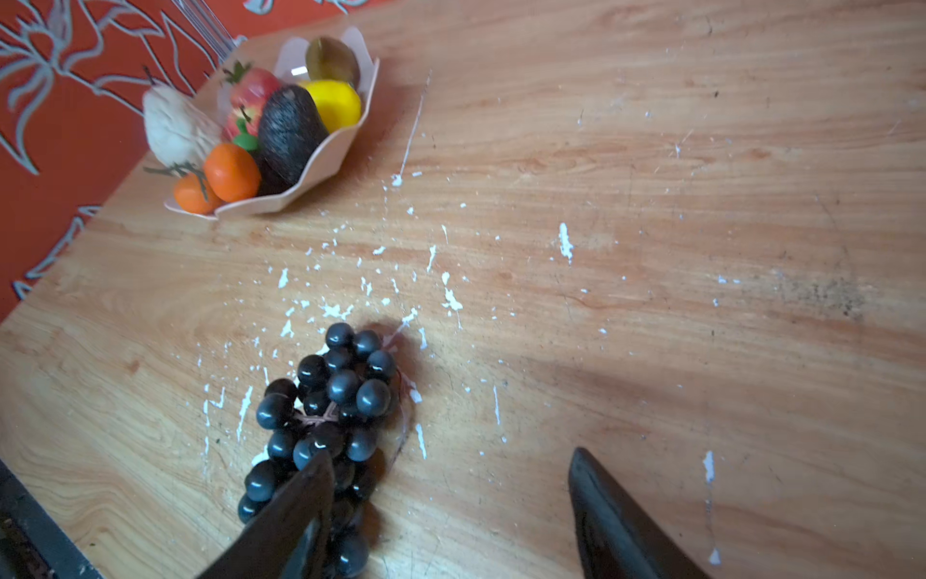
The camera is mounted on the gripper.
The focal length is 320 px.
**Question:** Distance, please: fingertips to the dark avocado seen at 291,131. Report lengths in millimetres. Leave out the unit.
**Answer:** 270

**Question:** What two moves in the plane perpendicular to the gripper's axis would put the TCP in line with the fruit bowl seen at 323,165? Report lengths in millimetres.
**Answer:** left: 120, then up: 45

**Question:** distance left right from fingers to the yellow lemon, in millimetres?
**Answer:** left: 117

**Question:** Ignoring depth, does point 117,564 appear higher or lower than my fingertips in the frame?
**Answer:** Lower

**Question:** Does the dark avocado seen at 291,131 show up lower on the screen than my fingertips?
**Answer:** No

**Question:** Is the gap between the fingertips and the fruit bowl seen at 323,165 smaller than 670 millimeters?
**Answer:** Yes

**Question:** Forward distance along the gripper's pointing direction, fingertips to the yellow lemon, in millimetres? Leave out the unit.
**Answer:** 292

